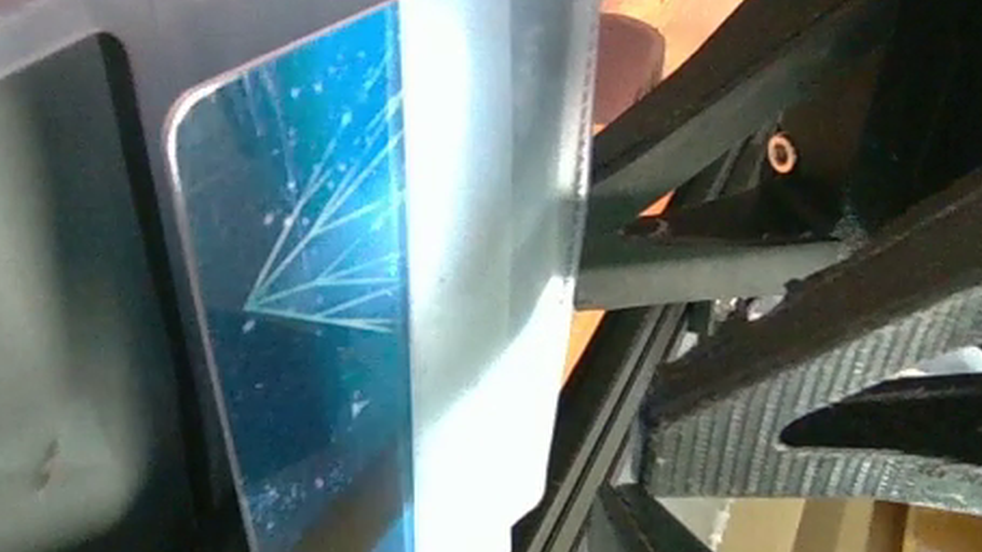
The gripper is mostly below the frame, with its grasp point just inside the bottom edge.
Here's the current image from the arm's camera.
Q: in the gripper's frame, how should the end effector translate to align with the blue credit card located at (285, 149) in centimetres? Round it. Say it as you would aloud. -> One centimetre to the left, then five centimetres up.
